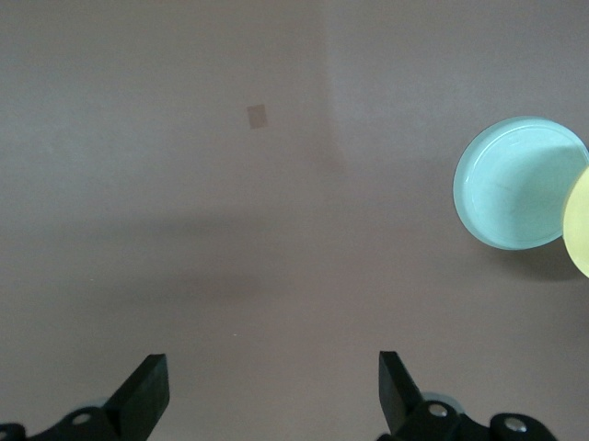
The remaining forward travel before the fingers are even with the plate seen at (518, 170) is 30.4 cm.
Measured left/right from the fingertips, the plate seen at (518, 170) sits 29.6 cm to the right.
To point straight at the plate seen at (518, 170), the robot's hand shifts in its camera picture up.
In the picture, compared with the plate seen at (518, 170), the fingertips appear lower.
